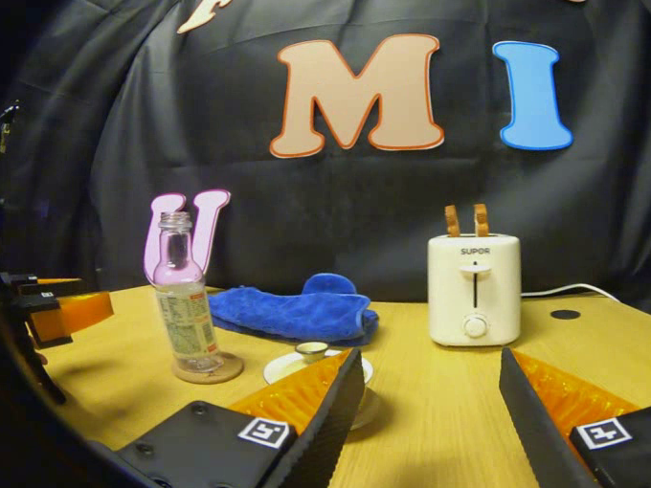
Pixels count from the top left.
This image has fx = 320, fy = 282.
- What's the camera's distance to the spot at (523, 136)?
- 0.528 metres
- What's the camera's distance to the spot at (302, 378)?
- 0.124 metres
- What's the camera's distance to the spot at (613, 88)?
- 0.398 metres
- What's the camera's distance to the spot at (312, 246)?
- 0.740 metres
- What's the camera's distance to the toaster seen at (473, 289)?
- 0.371 metres
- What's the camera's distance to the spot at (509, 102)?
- 0.532 metres
